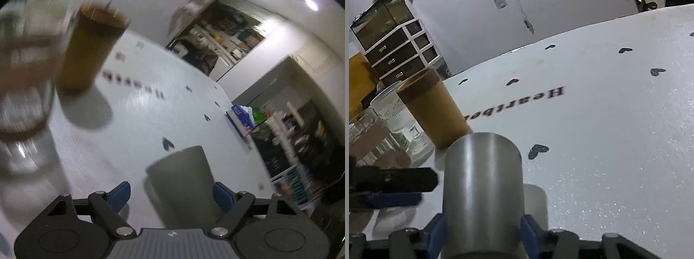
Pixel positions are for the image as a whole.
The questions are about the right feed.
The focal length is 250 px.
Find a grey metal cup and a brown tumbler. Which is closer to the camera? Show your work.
Grey metal cup: pixel (484, 207), depth ≈ 12.5 cm
Brown tumbler: pixel (432, 108), depth ≈ 36.3 cm
Compare the depths: 12.5 < 36.3
Closer: grey metal cup
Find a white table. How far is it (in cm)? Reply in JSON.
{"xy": [630, 160], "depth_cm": 19.8}
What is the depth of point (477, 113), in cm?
44.4
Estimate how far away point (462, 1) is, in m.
1.12
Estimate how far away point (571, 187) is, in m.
0.21
